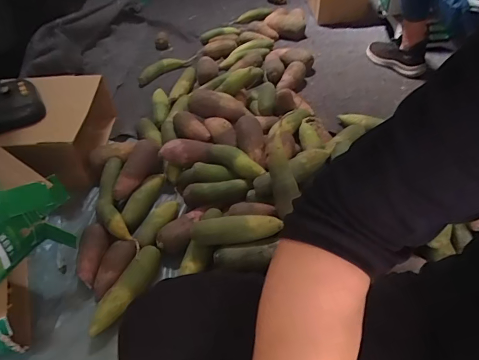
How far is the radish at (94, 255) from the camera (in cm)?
86.9
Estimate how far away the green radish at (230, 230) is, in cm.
79.8
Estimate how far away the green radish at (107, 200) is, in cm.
96.4
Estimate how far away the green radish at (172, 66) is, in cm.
150.8
